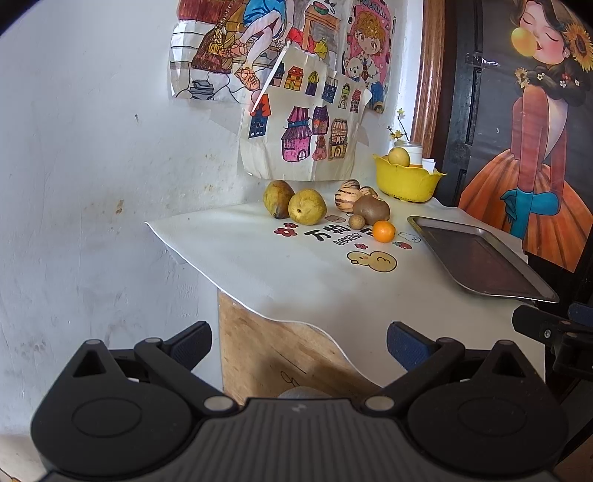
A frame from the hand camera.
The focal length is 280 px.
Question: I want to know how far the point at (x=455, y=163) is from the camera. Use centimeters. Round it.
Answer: 87cm

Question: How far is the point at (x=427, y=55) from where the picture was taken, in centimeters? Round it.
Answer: 61cm

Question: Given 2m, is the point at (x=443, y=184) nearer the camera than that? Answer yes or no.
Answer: Yes

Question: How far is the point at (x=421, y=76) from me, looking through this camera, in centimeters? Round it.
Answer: 66cm

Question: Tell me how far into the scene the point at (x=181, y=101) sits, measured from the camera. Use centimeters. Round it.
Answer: 31cm

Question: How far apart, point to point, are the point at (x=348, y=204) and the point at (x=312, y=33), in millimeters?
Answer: 355mm

